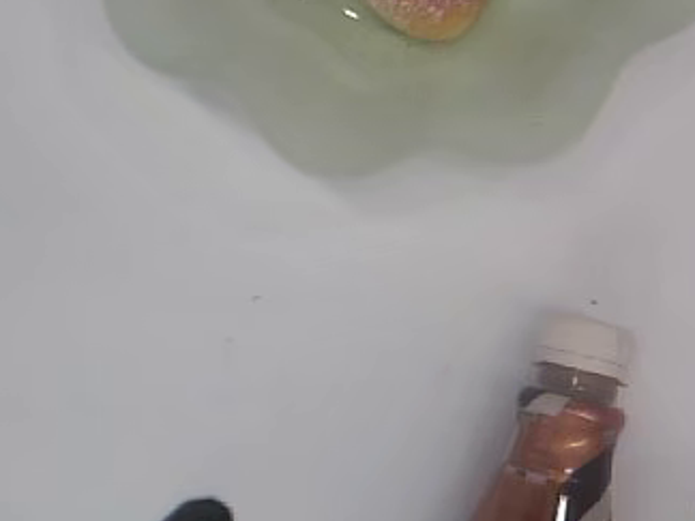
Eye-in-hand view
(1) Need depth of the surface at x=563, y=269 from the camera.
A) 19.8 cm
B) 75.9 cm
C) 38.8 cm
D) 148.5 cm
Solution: C
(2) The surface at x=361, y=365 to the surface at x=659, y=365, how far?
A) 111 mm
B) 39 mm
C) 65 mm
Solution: A
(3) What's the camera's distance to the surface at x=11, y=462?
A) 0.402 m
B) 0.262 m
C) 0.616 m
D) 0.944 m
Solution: A
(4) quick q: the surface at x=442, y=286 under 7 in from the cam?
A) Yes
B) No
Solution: B
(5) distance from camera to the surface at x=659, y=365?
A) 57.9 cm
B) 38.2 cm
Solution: B
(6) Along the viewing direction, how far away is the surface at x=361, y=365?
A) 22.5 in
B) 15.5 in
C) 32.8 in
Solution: B
